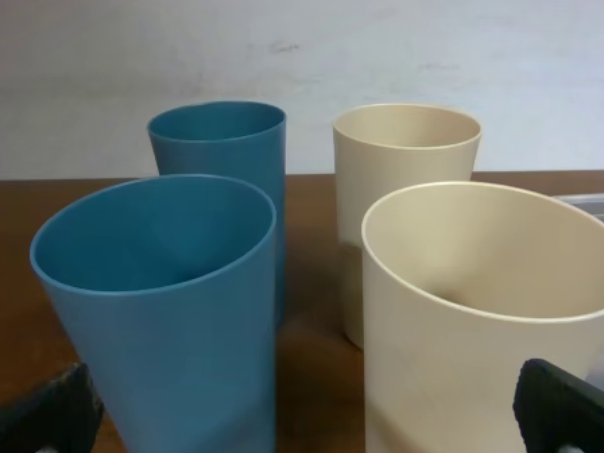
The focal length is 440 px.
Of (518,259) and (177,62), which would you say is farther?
(177,62)

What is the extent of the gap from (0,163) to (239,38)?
398mm

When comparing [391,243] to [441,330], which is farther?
[391,243]

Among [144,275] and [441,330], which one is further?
[144,275]

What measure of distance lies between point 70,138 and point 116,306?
57.4 cm

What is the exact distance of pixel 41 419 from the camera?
0.08 metres

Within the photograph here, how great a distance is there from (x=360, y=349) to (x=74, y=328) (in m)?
0.23

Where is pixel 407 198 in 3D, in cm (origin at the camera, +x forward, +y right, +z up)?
(18.3, 4.4, 1.2)

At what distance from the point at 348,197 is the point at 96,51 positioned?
456 mm

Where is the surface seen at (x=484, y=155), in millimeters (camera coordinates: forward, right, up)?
(609, 257, 99)

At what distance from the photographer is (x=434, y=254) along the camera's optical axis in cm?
20.4

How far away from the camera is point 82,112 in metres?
0.60

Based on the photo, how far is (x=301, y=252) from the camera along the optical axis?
452 millimetres

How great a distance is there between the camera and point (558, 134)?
58.9 cm

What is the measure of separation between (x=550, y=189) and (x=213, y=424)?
0.55 metres

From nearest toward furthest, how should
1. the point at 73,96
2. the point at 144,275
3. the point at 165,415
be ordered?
the point at 165,415 < the point at 144,275 < the point at 73,96

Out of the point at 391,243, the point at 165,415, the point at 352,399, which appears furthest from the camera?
the point at 352,399

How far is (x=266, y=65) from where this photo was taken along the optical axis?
0.56 metres

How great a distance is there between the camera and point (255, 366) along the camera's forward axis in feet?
0.56

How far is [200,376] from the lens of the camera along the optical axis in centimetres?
15.3

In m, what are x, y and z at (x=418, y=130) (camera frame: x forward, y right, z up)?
(0.303, 0.081, 0.067)

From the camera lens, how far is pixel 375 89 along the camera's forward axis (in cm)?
56.8

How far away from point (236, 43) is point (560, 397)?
0.55 m
